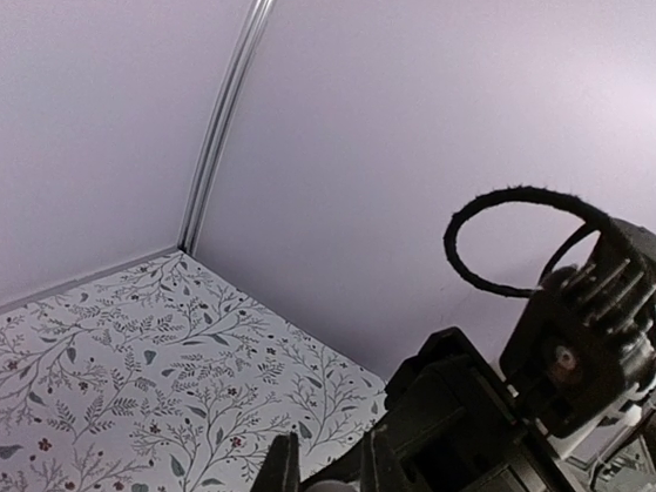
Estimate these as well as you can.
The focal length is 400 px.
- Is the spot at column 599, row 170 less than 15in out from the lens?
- No.
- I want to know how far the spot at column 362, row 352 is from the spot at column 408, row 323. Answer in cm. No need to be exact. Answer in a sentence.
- distance from the spot at column 362, row 352 to the spot at column 408, row 323 is roughly 12cm
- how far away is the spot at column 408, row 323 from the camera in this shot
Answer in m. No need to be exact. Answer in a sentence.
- Seen from the camera, the spot at column 408, row 323 lies at a depth of 0.73m.
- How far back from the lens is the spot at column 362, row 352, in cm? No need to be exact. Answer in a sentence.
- The range from the camera to the spot at column 362, row 352 is 78cm.
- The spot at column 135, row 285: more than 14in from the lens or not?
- Yes.
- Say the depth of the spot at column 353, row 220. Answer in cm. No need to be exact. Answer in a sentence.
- The spot at column 353, row 220 appears at a camera distance of 73cm.
